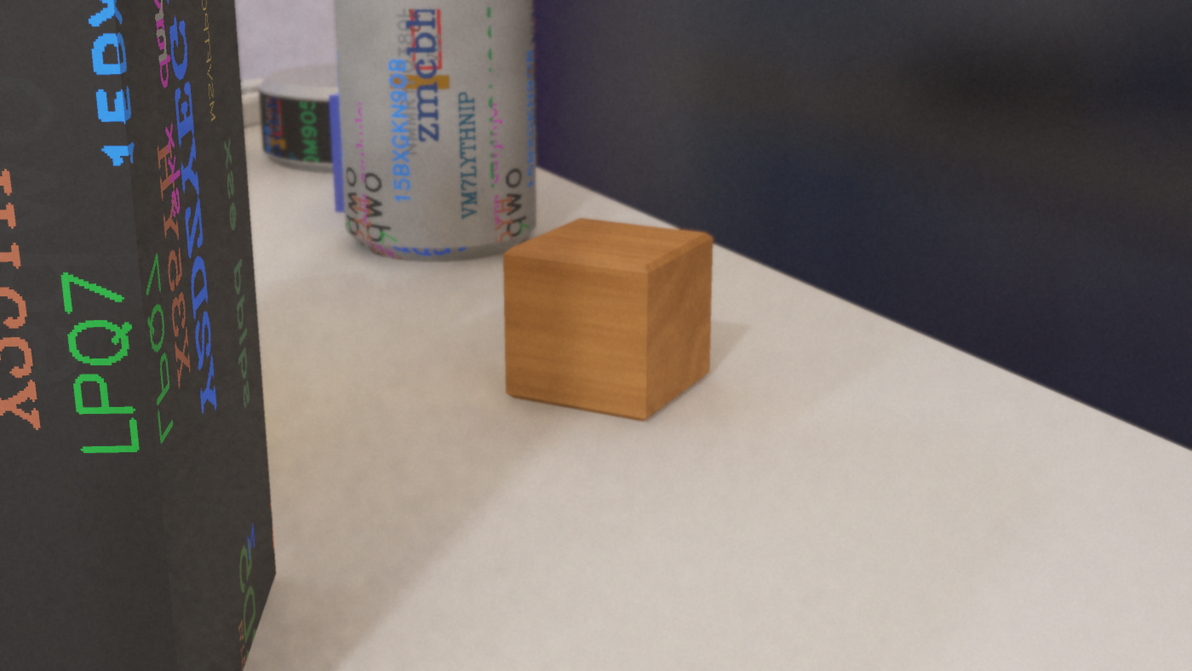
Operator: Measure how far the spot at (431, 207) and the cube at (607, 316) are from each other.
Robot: Straight line: 0.143 m.
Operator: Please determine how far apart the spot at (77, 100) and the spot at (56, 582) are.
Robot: My estimate is 0.061 m.
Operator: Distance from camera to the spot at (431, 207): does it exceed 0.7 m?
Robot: no
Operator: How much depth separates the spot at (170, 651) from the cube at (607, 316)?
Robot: The cube at (607, 316) is 0.145 m farther back.
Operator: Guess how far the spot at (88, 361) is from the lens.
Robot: Approximately 0.177 m.
